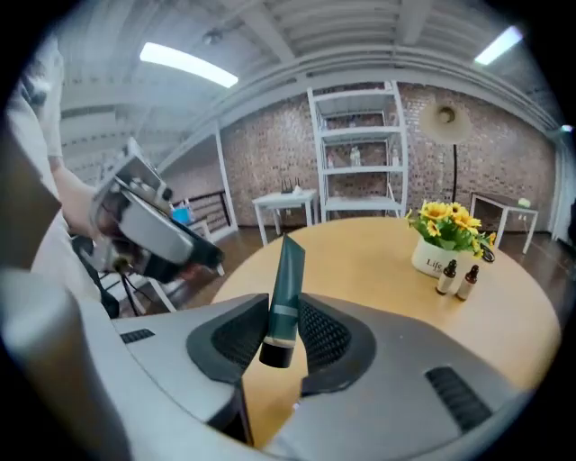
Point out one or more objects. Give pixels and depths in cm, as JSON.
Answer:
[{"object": "dark green tube", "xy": [286, 289], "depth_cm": 10.8}]

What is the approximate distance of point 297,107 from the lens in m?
1.860

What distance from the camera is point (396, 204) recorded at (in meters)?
1.346

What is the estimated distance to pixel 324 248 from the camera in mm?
463

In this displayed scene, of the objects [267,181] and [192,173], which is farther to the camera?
[192,173]

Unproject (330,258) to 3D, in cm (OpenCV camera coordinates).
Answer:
(14.5, 10.6, 40.5)

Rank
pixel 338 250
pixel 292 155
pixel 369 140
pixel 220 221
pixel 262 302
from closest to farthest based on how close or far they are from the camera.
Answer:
pixel 262 302 → pixel 338 250 → pixel 369 140 → pixel 292 155 → pixel 220 221

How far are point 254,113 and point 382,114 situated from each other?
7.348 ft

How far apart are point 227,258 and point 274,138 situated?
2248 mm

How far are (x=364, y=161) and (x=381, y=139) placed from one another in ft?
1.355

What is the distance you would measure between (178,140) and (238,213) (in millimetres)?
3166

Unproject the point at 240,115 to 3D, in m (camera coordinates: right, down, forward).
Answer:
(-0.897, -2.242, 2.266)

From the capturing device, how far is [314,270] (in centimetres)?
36.7

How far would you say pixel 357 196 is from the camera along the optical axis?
77.49 inches

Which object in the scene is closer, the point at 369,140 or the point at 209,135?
the point at 369,140

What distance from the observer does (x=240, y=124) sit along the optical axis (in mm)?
2363

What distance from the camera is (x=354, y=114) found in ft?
5.131

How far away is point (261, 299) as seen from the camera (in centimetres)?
9.5
